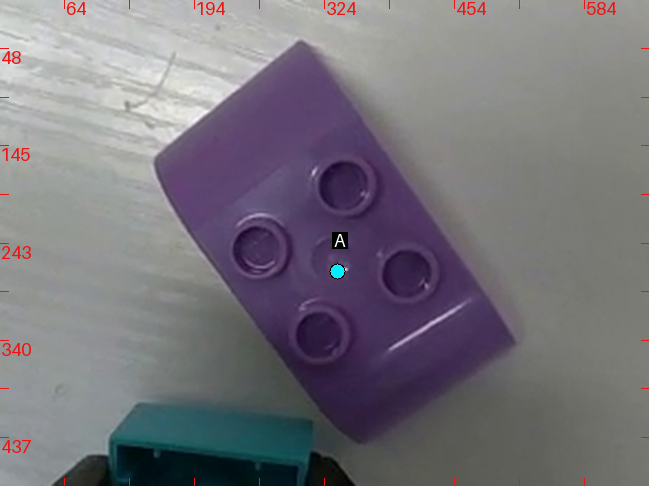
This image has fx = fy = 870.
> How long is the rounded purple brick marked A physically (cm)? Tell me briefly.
Maybe 5.8 cm.
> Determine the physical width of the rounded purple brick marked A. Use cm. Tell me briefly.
It measures about 3.1 cm.
